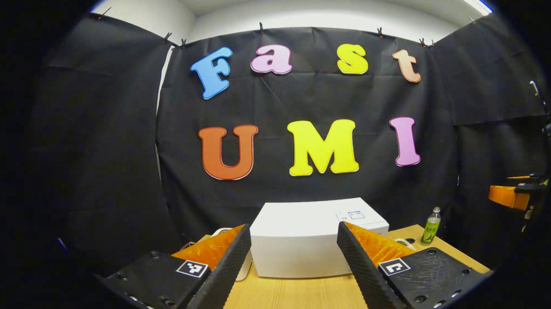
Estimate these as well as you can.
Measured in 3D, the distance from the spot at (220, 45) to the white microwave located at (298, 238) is 1.105m.
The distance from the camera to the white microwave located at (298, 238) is 0.398m.
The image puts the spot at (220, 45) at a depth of 0.804m.
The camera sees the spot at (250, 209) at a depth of 0.789m.
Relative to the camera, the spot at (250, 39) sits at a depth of 0.800m.
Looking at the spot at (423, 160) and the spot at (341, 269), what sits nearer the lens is the spot at (341, 269).
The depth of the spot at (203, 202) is 0.797m.
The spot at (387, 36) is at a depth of 0.721m.
